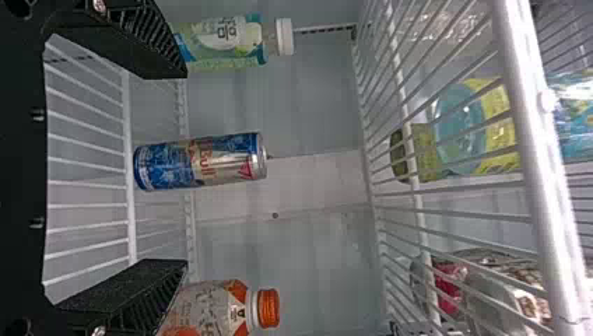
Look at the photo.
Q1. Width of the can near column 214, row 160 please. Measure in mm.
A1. 49 millimetres.

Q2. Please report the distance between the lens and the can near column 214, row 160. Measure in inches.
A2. 12.0 inches.

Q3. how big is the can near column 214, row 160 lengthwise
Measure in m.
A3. 0.133 metres.

